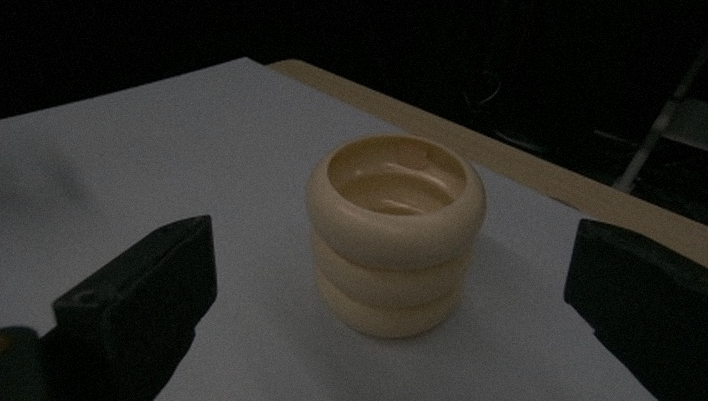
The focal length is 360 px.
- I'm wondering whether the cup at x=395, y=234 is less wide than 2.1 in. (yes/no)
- no
